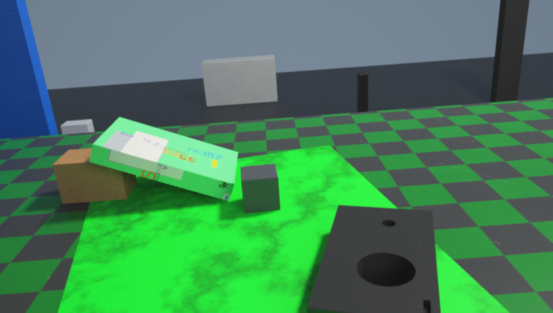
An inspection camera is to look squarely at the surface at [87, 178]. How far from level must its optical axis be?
About 0°.

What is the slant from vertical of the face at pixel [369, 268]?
About 0°.

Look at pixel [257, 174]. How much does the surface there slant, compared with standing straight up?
About 90°.

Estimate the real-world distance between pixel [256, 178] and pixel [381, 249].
About 157 millimetres.

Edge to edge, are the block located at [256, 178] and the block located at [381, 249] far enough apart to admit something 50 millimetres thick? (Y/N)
Y.

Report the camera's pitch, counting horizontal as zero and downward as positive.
About 21°.

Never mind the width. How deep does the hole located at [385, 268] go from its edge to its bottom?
About 23 millimetres.

